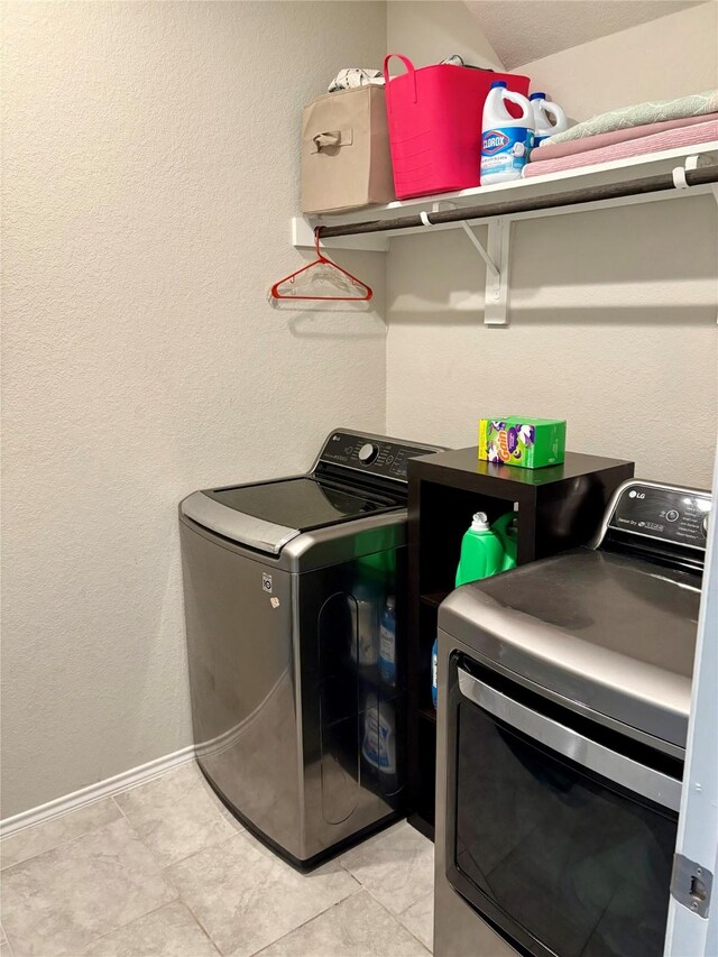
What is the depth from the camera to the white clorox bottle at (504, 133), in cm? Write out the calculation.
Opposite edges: (503, 82), (500, 183)
True span across the line of sight ≈ 23.6 cm
Apparent span = sqrt((503 - 500)^2 + (183 - 82)^2) = 101 px
Focal length ≈ 710 px
Depth = focal length * true span / apparent span = 710 * 23.6 / 101 = 165.9 cm
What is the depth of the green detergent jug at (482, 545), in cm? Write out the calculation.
Opposite edges: (477, 511), (477, 581)
True span across the line of sight ≈ 15.5 cm
Apparent span = 581 - 511 = 70 px
Depth = focal length * true span / apparent span = 710 * 15.5 / 70 = 157.2 cm
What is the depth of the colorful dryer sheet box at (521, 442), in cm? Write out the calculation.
Opposite edges: (477, 438), (565, 446)
True span across the line of sight ≈ 19.6 cm
Apparent span = sqrt((565 - 477)^2 + (446 - 438)^2) = 88 px
Depth = focal length * true span / apparent span = 710 * 19.6 / 88 = 158.1 cm
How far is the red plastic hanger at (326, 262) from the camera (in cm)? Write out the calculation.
Opposite edges: (269, 292), (373, 292)
True span across the line of sight ≈ 33.0 cm
Apparent span = 373 - 269 = 104 px
Depth = focal length * true span / apparent span = 710 * 33.0 / 104 = 225.3 cm
